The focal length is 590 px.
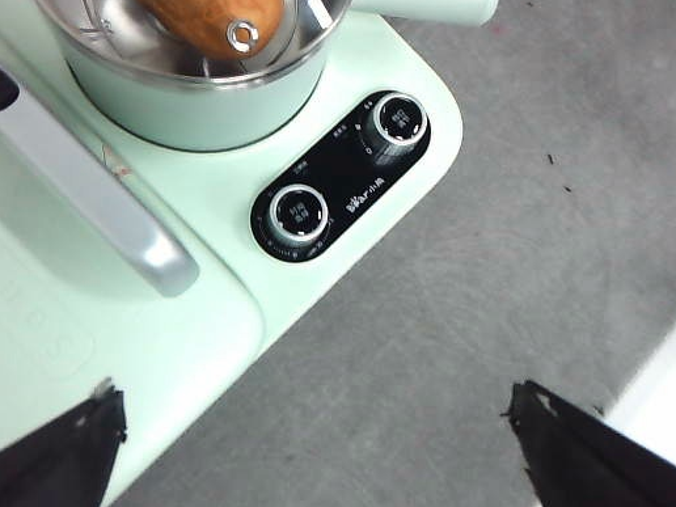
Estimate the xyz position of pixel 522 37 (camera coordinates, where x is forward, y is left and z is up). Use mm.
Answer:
(467, -141, 167)

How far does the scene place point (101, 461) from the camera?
0.361 ft

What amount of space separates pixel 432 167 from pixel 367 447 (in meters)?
0.186

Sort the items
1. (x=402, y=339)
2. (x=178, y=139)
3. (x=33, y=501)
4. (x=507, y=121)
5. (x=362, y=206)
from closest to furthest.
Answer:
(x=33, y=501)
(x=178, y=139)
(x=362, y=206)
(x=402, y=339)
(x=507, y=121)

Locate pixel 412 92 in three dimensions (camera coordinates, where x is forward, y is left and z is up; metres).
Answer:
(0.375, -0.046, 0.101)

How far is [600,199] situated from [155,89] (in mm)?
340

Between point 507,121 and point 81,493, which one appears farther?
point 507,121

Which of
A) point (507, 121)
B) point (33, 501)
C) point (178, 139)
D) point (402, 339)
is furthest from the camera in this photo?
point (507, 121)

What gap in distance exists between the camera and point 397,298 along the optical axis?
412 mm

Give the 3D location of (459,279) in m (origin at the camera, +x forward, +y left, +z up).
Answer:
(0.423, -0.086, -0.019)

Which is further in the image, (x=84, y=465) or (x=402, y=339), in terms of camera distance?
(x=402, y=339)

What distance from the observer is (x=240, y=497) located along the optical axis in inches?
14.54

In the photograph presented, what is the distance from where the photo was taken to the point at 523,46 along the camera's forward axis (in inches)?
18.33

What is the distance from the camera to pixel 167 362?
290 mm

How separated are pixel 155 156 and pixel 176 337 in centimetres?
11.0

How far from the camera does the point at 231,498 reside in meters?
0.368

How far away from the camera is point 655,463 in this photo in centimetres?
8.7

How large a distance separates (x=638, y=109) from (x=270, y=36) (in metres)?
0.325

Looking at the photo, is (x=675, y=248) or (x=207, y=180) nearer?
(x=207, y=180)

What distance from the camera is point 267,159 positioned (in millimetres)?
351

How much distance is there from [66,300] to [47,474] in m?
0.211

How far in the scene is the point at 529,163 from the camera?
44.9cm

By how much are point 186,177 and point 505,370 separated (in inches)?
9.85
